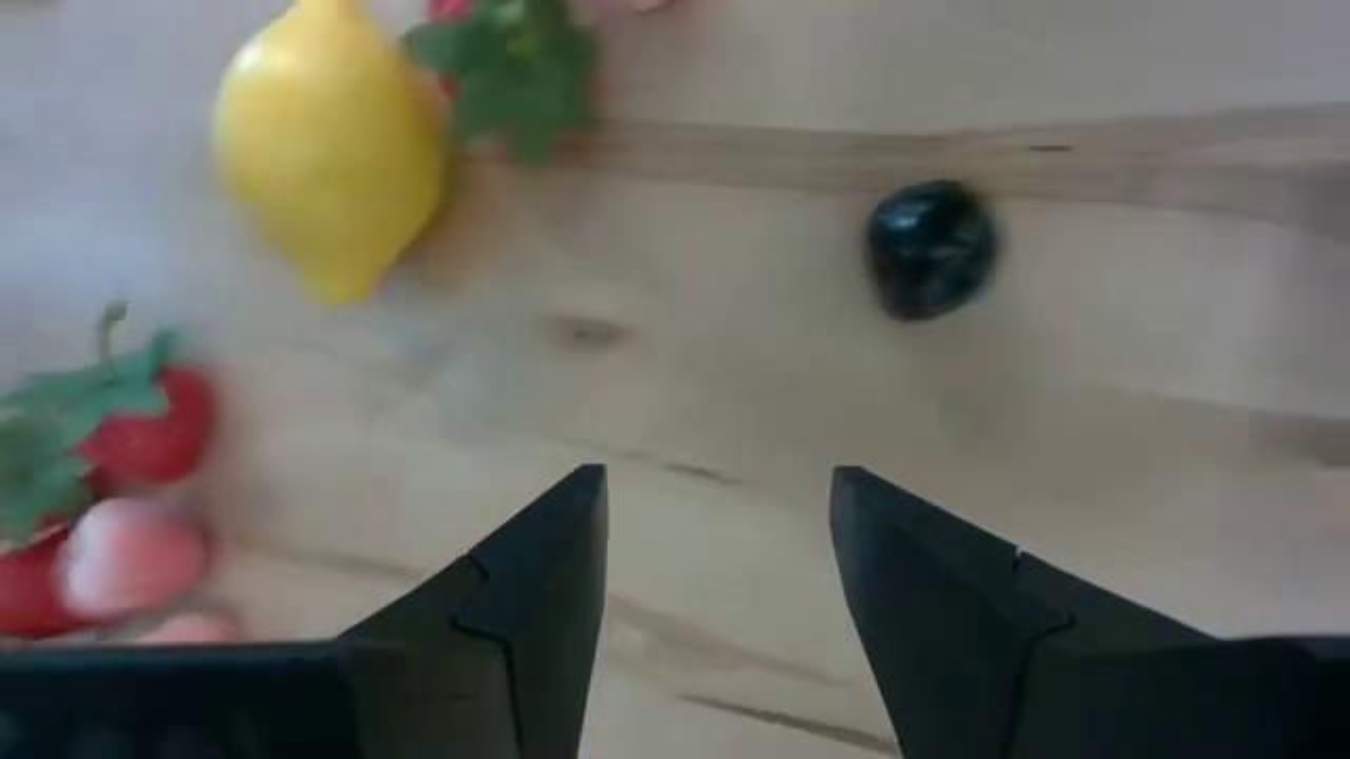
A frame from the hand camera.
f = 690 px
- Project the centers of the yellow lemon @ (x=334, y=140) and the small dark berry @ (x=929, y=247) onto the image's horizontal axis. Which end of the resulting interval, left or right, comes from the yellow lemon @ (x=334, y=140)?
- Left.
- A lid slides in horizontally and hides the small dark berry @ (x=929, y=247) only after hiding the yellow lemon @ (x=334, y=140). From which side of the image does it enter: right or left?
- Left.
